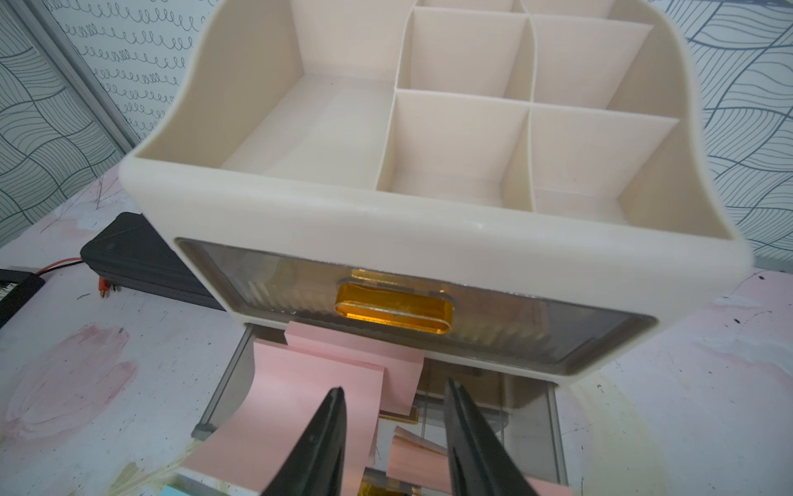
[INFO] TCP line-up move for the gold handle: 0.2 centimetres left, 1.6 centimetres up
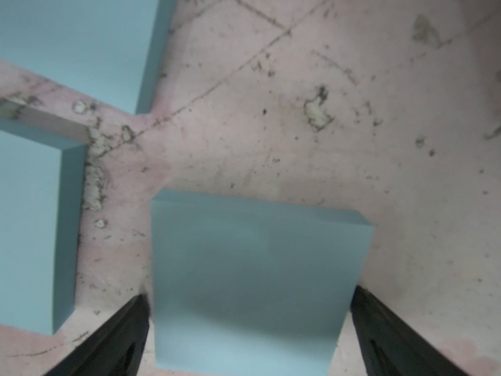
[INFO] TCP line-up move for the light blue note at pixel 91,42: 4.3 centimetres left, 9.4 centimetres up
